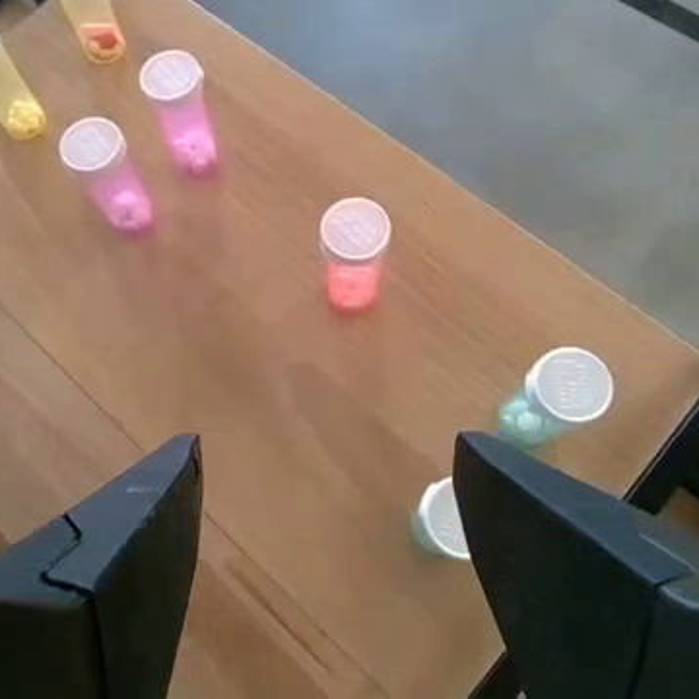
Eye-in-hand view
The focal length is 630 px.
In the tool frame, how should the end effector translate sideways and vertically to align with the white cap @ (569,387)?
Right 8.7 centimetres, down 3.1 centimetres
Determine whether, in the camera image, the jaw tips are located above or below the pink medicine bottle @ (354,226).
Below
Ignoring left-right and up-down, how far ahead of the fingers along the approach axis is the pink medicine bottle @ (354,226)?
14.3 centimetres
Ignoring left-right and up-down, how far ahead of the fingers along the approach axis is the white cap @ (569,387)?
9.8 centimetres
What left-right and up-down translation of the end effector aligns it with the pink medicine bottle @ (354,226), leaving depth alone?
Right 1.7 centimetres, up 1.6 centimetres
